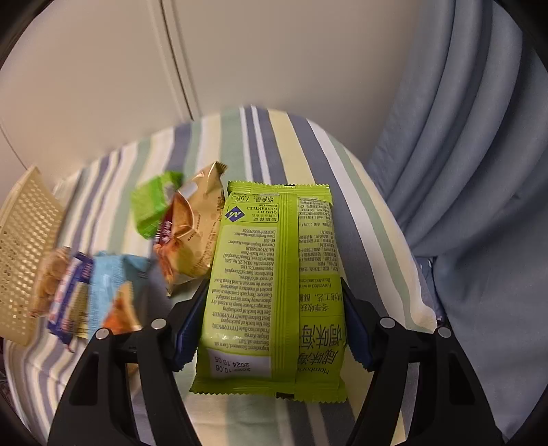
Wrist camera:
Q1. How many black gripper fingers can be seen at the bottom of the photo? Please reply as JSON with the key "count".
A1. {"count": 2}

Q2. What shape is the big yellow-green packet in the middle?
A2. It is roughly rectangular, taller than it is wide, with crimped top and bottom edges.

Q3. Compute the depth of the surface at (237, 235) in camera coordinates. Measure in cm.
A3. 11.1 cm

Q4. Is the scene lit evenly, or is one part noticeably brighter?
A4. The lighting is uneven, with a bright, washed-out glare near the bottom centre and a darker right side.

